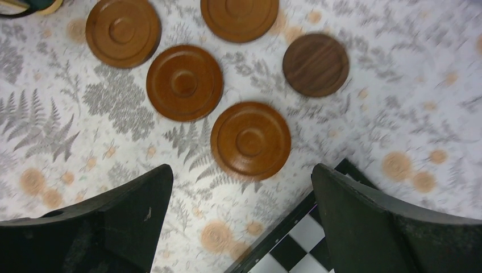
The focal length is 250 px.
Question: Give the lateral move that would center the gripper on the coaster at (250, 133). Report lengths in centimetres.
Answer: right: 1.0 cm

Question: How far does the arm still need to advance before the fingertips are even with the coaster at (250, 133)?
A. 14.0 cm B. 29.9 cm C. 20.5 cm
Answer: A

